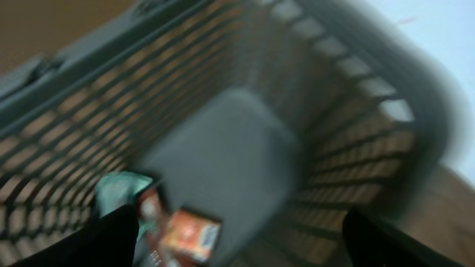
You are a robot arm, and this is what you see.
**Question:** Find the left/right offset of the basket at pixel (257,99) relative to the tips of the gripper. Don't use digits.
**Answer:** right four centimetres

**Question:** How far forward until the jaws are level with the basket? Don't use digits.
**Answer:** thirty-eight centimetres

